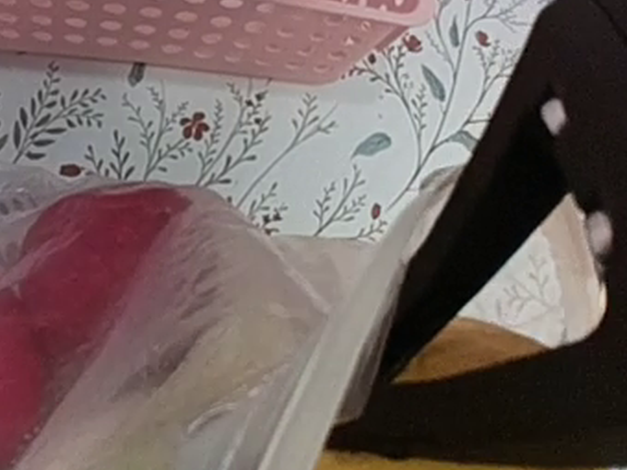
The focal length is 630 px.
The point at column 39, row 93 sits 26.1cm from the camera.
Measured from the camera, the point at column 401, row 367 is 10.6cm away.
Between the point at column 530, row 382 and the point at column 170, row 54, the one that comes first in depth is the point at column 530, row 382.
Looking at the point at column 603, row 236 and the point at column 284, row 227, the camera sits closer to the point at column 603, row 236.
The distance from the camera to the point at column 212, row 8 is 23.0cm.
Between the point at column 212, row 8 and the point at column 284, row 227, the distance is 11.0cm.
